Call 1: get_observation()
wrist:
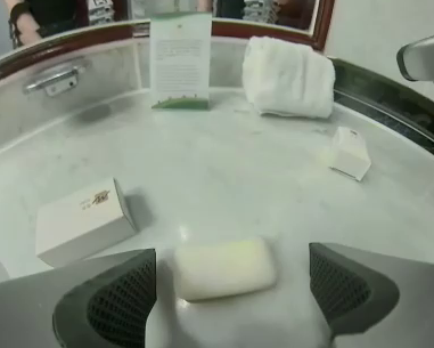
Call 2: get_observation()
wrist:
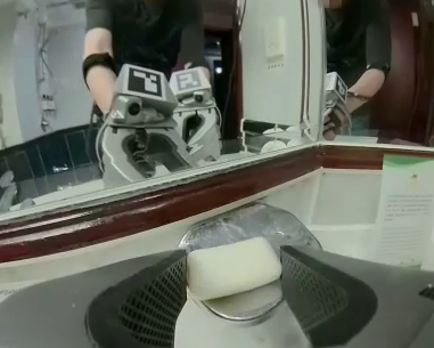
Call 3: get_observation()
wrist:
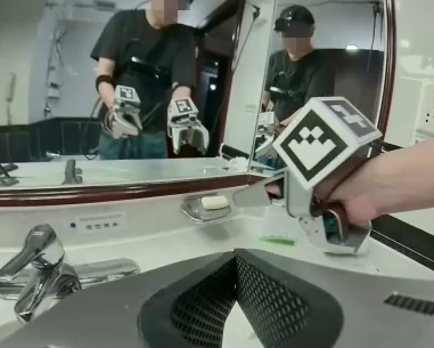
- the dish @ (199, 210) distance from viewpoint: 36.3 centimetres
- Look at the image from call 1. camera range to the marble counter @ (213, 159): 17.7 centimetres
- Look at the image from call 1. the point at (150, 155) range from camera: 18.0 centimetres
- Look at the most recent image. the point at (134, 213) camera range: 34.2 centimetres
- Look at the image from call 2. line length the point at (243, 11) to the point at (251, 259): 93.2 centimetres
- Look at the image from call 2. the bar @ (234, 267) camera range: 11.3 centimetres
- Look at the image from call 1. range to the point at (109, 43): 22.9 centimetres
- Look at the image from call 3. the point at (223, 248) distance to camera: 37.4 centimetres
